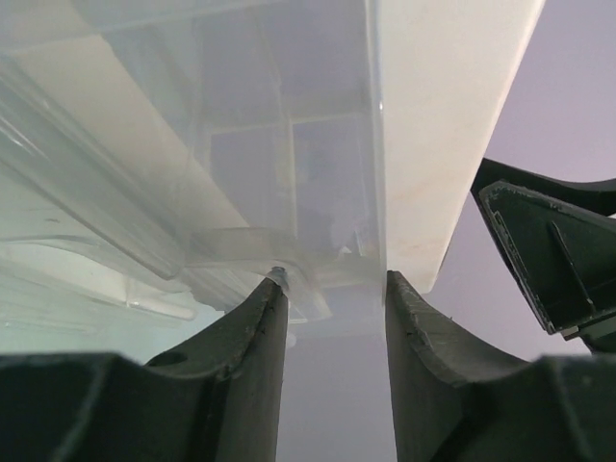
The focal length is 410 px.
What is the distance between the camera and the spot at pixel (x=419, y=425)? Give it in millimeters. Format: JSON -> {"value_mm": 87}
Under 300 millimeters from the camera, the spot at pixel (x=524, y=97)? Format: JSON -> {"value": false}
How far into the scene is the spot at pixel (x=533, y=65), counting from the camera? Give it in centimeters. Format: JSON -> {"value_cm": 53.9}
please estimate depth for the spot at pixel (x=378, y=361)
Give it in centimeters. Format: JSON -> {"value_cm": 57.2}
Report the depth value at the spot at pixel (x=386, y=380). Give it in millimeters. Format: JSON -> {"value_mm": 570}
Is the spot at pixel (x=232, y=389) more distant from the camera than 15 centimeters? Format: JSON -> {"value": false}
